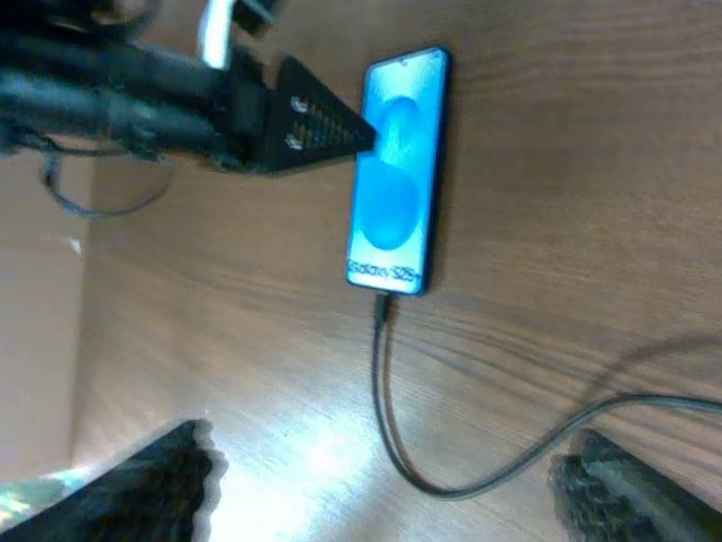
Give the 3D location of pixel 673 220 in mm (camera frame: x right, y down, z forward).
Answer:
(142, -23, 212)

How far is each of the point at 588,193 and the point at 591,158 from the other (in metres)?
0.018

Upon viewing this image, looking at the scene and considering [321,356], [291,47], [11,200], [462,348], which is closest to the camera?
[462,348]

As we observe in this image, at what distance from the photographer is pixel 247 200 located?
0.486 meters

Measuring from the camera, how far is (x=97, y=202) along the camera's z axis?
826 mm

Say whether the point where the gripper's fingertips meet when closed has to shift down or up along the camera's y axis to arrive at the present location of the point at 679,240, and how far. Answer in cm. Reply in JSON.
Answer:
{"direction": "up", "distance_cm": 4.8}

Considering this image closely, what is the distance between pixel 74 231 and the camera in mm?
826

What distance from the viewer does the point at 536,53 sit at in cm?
26.6

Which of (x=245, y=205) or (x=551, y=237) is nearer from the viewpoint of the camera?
(x=551, y=237)

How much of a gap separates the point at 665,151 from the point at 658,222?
0.033 m

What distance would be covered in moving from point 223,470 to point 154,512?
1.505 feet

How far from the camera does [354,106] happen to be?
0.377 meters

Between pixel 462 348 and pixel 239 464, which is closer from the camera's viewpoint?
pixel 462 348

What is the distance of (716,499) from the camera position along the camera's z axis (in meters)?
0.195

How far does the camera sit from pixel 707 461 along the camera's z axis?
0.648ft

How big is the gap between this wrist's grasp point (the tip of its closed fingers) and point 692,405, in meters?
0.177

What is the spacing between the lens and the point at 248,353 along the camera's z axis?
0.469m

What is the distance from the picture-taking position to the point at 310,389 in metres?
0.398

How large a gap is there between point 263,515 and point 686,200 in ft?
1.348

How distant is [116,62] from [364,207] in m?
0.172

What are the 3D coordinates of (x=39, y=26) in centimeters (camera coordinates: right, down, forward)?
(-14.3, -11.0, 22.6)

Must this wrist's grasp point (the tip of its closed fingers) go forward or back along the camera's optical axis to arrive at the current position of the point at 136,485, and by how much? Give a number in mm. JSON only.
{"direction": "back", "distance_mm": 24}

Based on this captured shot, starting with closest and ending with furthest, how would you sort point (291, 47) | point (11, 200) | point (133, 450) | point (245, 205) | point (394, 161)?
point (394, 161)
point (291, 47)
point (245, 205)
point (133, 450)
point (11, 200)

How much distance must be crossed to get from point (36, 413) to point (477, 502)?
2.666 feet

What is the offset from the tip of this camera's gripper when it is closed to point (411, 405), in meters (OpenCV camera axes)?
(0.028, 0.054, 0.225)

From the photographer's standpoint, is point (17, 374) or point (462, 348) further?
point (17, 374)

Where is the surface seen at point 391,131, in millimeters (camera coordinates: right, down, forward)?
(22, -95, 332)
